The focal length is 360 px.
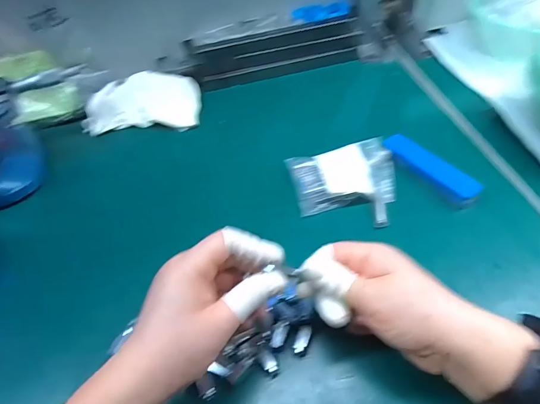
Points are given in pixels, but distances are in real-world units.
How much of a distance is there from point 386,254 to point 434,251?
4.64 inches

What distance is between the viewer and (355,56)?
558 mm

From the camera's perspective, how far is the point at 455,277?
0.316 m

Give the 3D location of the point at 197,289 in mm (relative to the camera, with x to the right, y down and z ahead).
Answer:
(-44, 54, 221)

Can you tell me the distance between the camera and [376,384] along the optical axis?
0.888 ft

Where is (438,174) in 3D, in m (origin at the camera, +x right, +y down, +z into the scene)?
(0.178, -0.029, 0.379)

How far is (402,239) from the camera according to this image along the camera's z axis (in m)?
0.349

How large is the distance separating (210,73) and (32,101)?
0.249m

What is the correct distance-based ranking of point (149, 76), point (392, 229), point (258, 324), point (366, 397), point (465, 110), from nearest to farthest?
point (366, 397) → point (258, 324) → point (392, 229) → point (465, 110) → point (149, 76)

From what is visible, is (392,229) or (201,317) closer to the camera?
(201,317)

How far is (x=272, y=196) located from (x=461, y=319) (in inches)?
12.47

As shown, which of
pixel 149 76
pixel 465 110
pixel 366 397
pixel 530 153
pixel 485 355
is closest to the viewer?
pixel 485 355

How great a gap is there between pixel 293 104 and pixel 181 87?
0.535 ft

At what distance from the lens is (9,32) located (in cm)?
47.2

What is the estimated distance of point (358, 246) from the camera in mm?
262

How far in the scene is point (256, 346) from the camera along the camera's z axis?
28.9 centimetres

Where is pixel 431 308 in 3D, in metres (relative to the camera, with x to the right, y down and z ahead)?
(0.099, 0.066, 0.221)

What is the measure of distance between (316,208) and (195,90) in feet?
0.874

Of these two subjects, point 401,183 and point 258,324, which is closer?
point 258,324

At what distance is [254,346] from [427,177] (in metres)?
0.246

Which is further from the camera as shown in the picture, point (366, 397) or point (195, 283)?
point (366, 397)

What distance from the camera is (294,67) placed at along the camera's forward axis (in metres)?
0.546

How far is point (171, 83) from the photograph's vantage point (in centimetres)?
51.5
